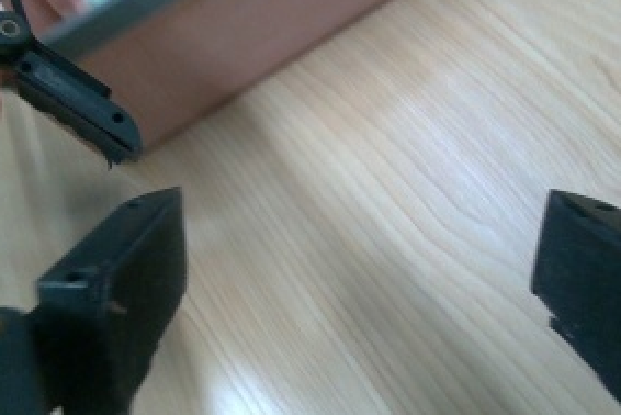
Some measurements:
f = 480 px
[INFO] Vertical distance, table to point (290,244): 0cm
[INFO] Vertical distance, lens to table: 19cm
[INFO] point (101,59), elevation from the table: 7cm
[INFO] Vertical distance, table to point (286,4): 4cm
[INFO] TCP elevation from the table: 9cm
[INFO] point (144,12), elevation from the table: 8cm
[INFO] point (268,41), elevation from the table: 2cm
